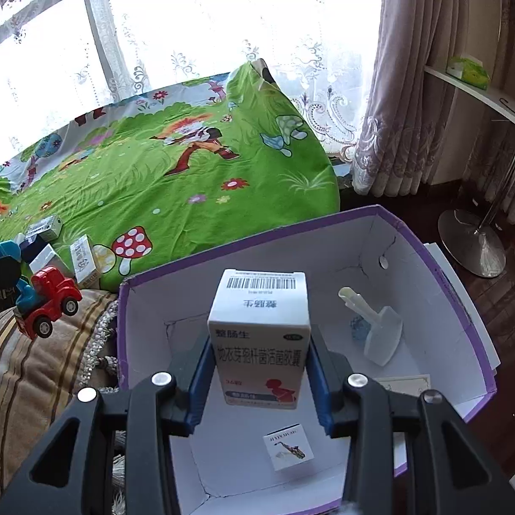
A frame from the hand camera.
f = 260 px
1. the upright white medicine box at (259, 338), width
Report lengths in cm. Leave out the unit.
4.0
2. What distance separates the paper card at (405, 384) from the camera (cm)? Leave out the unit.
21.1
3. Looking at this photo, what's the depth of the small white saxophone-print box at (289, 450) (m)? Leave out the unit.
0.199
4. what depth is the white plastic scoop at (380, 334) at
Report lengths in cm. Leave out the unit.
27.5
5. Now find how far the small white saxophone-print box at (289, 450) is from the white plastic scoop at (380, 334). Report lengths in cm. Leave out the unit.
16.6
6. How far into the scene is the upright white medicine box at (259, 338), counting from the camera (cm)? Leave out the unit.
9.9
